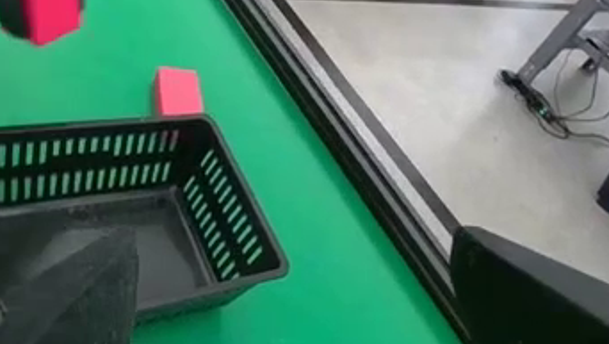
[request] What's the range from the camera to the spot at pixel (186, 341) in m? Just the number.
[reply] 0.290
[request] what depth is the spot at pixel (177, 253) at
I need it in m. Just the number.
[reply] 0.322
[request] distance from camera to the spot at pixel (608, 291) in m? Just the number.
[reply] 0.082
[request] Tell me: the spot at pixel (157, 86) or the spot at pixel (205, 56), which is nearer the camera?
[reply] spot at pixel (157, 86)
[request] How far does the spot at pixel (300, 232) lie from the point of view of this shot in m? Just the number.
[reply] 0.371
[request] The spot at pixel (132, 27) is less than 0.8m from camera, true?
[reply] yes
